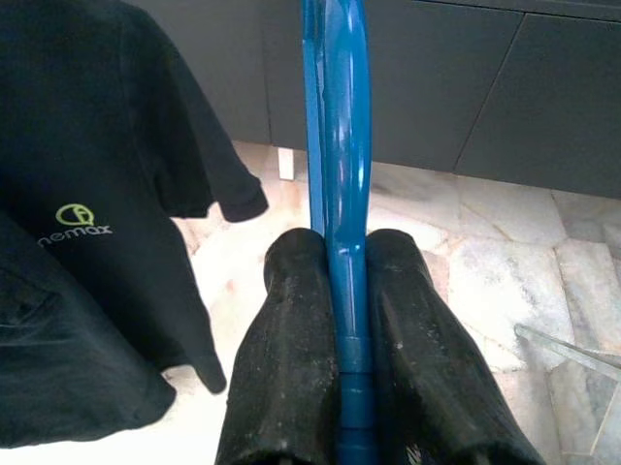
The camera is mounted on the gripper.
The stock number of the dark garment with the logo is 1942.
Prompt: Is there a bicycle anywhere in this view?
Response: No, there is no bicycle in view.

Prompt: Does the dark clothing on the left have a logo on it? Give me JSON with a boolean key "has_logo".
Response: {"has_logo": true}

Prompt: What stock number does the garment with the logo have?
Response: The garment's stock number is 1942.

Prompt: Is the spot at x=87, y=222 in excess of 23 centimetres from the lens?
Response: yep

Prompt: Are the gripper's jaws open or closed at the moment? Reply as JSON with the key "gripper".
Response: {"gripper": "closed"}

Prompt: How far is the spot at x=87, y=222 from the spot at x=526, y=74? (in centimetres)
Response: 61.3 centimetres

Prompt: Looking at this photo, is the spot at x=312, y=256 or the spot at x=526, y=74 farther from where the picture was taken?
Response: the spot at x=526, y=74

